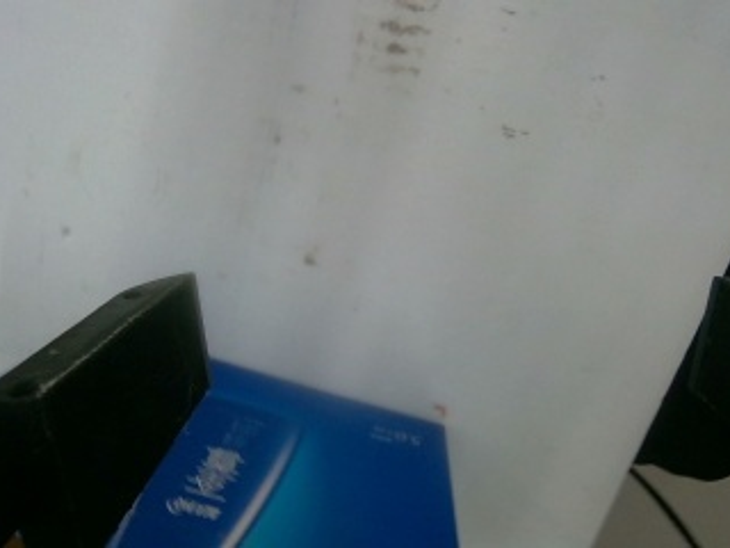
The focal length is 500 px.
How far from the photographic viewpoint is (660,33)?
265mm

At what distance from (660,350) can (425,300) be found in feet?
0.53

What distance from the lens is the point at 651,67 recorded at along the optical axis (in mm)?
270

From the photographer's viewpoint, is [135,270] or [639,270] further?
[135,270]

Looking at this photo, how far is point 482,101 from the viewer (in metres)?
0.28

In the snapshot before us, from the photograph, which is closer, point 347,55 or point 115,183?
point 347,55

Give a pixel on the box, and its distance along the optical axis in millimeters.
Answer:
(306,469), 262 millimeters

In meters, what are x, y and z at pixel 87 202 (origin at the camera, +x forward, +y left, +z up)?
(0.318, 0.171, 0.045)

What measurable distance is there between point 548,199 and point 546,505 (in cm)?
22.2

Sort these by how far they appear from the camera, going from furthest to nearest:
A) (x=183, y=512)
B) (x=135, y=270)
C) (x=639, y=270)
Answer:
(x=135, y=270) > (x=639, y=270) > (x=183, y=512)

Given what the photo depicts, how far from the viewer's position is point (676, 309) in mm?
306

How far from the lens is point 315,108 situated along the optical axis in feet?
0.96

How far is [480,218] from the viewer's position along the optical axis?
0.30 meters

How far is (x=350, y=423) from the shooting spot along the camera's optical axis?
0.31 metres

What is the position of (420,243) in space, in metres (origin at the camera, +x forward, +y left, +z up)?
(0.307, -0.035, 0.019)

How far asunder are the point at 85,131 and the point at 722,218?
1.280ft

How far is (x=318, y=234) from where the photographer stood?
0.31 metres
